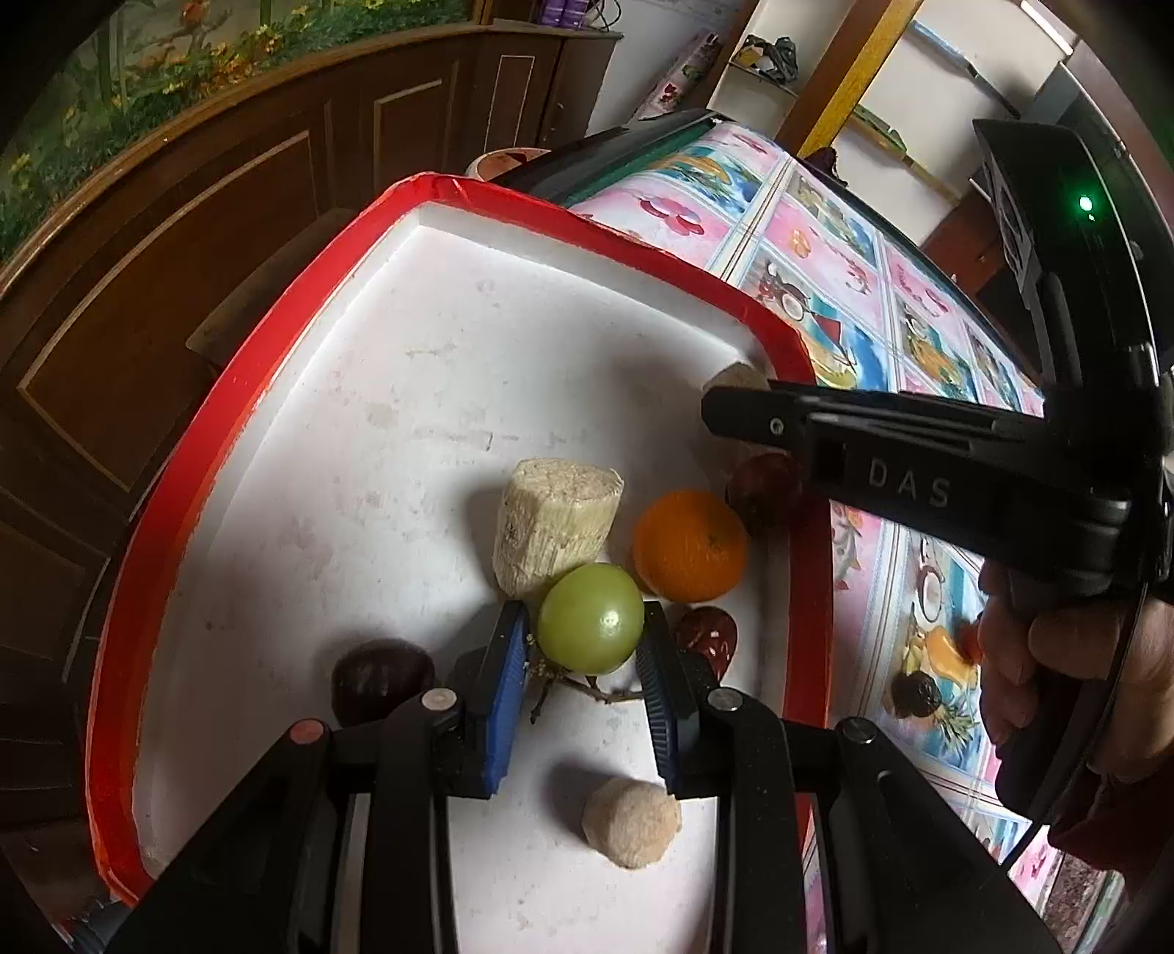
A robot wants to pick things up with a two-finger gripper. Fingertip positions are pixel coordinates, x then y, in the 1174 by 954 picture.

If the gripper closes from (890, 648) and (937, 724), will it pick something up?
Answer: Yes

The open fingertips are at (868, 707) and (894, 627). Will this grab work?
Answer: No

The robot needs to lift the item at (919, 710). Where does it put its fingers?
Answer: [[898, 724], [925, 669]]

